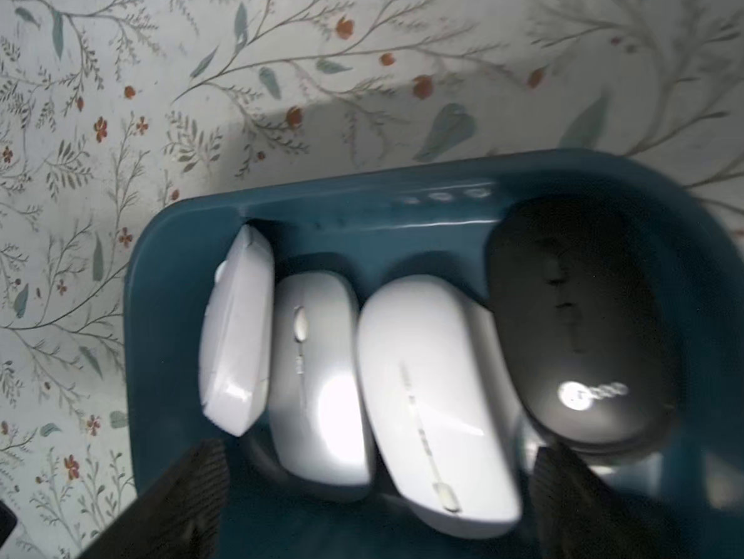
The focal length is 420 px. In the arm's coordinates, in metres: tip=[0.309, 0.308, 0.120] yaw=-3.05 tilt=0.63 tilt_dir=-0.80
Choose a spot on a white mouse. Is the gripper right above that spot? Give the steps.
White mouse: pixel (433, 403)
Going straight down, the gripper lands at: (475, 357)
Gap right in the image ≈ -0.016 m
Gap up in the image ≈ -0.018 m
Image right, in the arm's axes = (cos(yaw), sin(yaw)) = (cos(-3.05), sin(-3.05)) = (-0.996, -0.091)
Image up, in the arm's axes = (-sin(yaw), cos(yaw)) = (0.091, -0.996)
Move = gap right × image right + gap up × image up = -0.016 × (-0.996, -0.091) + (-0.018) × (0.091, -0.996) = (0.014, 0.019) m
Goal = tip + move = (0.309, 0.308) + (0.014, 0.019) = (0.323, 0.327) m
Length of the move = √(0.014² + 0.019²) = 0.024 m
Lined up (within 0.02 m)? 0.024 ≥ 0.02, so no
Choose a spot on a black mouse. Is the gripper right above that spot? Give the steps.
Black mouse: pixel (579, 331)
Going straight down, the gripper lands at: (475, 357)
Gap right in the image ≈ 0.040 m
Gap up in the image ≈ 0.014 m
Image right, in the arm's axes = (cos(yaw), sin(yaw)) = (cos(-3.05), sin(-3.05)) = (-0.996, -0.091)
Image up, in the arm's axes = (-sin(yaw), cos(yaw)) = (0.091, -0.996)
Move = gap right × image right + gap up × image up = 0.040 × (-0.996, -0.091) + 0.014 × (0.091, -0.996) = (-0.039, -0.018) m
Goal = tip + move = (0.309, 0.308) + (-0.039, -0.018) = (0.270, 0.290) m
Length of the move = √((-0.039)² + (-0.018)²) = 0.043 m
Lined up (within 0.02 m)? 0.043 ≥ 0.02, so no
